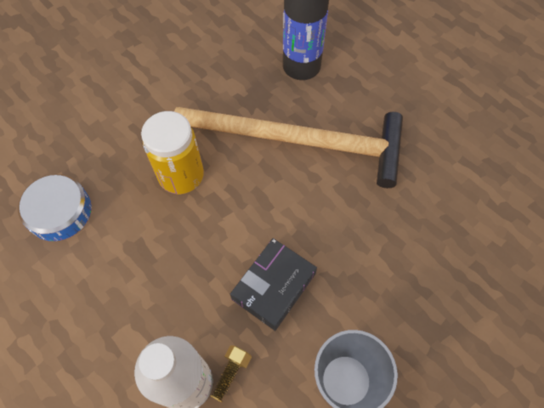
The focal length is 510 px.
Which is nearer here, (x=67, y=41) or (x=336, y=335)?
(x=336, y=335)

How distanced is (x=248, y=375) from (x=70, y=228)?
0.290 m

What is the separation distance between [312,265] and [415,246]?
0.474 ft

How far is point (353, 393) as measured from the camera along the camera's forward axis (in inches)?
22.63

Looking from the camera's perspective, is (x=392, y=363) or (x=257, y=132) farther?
(x=257, y=132)

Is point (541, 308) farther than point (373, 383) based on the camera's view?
Yes

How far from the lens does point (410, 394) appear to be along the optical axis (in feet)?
1.896

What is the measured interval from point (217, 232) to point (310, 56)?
0.288 meters

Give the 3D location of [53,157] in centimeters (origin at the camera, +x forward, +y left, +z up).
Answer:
(71.6, 30.9, 6.6)

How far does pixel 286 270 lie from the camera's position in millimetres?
612

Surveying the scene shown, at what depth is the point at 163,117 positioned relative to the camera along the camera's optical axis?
61.0 cm

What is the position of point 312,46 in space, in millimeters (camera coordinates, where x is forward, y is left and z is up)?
(711, -57, 222)

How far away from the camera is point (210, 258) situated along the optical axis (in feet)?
2.132

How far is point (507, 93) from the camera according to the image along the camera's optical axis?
762mm

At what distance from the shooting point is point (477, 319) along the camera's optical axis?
615 millimetres

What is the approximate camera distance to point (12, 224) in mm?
672

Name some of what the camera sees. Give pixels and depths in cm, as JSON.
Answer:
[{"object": "bolt", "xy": [230, 371], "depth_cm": 57.2}, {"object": "cup", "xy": [355, 371], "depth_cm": 58.6}, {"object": "can", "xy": [54, 207], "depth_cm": 64.3}, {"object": "bottle", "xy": [172, 374], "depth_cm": 45.1}]

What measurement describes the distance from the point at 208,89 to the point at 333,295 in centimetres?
36.3
